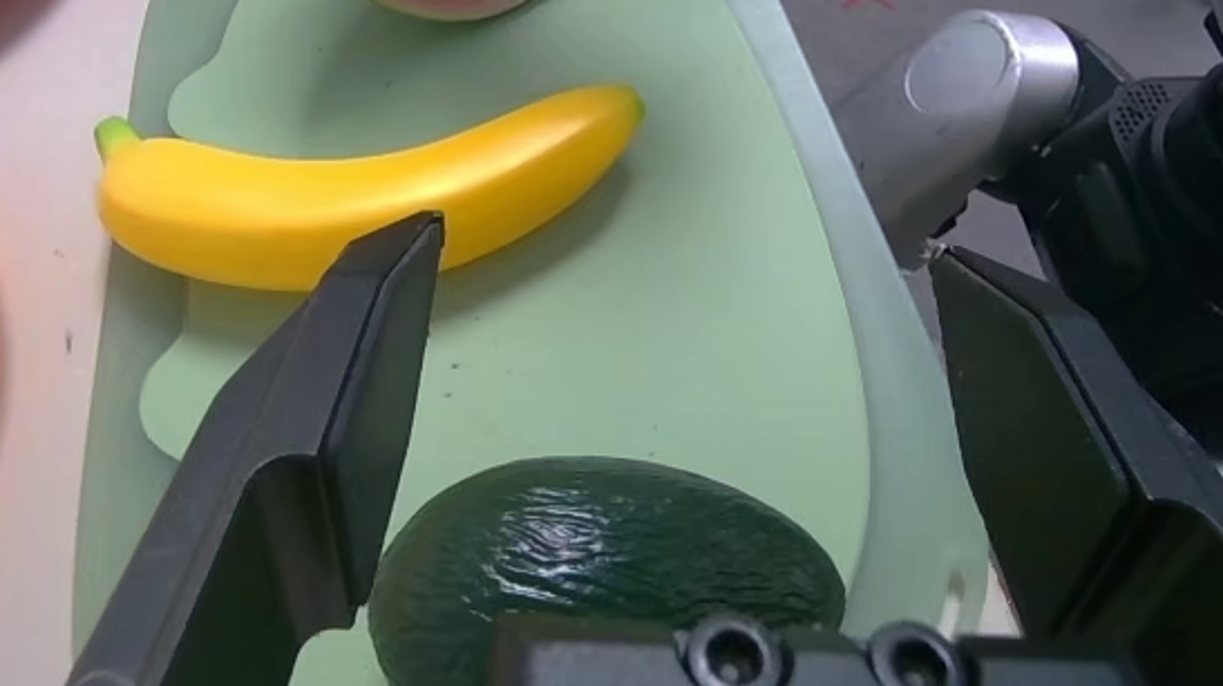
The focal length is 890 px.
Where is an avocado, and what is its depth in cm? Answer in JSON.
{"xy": [591, 570], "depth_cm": 13.7}
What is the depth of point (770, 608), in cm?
14.9
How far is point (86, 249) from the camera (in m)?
0.24
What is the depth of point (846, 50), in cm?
137.1
